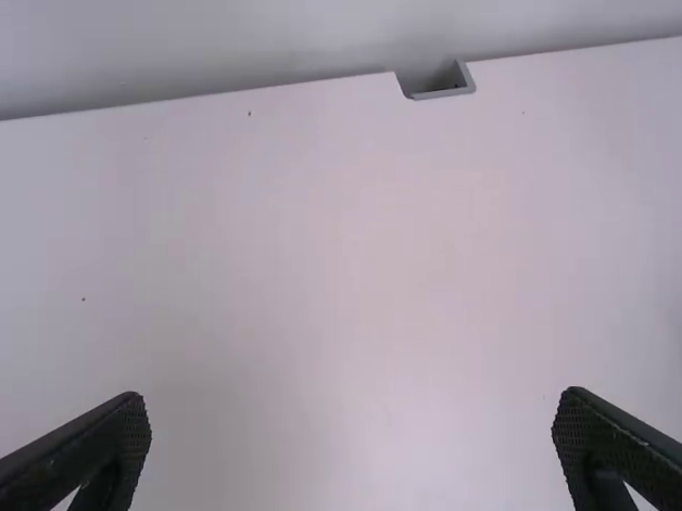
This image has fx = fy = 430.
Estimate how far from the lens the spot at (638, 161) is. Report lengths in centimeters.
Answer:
36.3 cm, roughly.
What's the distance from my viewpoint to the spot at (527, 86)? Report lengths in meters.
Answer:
Maybe 0.372 m.
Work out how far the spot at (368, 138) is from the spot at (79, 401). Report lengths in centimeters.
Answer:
~25.5 cm
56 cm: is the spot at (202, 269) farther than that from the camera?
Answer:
nope
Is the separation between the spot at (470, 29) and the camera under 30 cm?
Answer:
nope
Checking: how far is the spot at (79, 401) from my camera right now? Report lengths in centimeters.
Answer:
23.5 cm from the camera.
